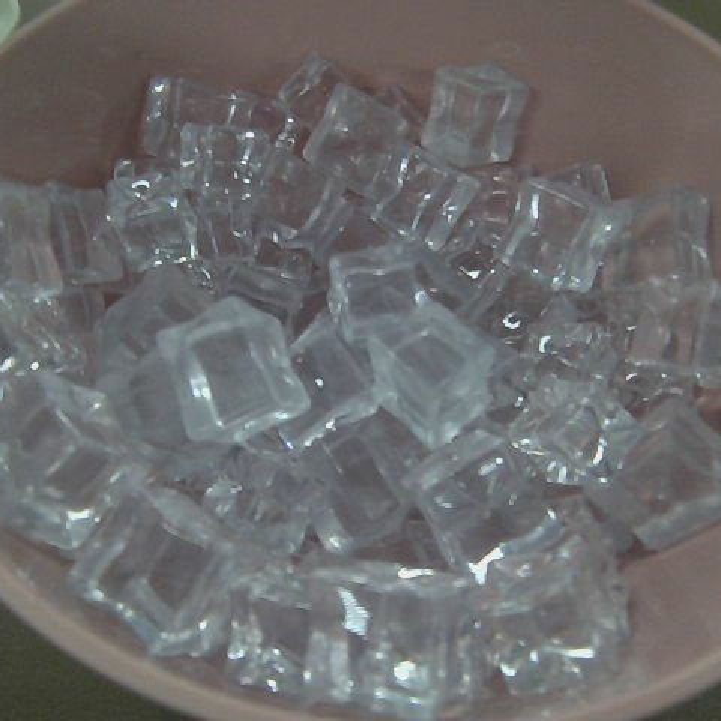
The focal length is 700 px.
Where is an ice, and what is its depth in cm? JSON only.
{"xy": [476, 108], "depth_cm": 20.5}
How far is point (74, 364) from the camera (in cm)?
14.4
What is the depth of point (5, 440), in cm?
12.3
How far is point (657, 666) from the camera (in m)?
0.103
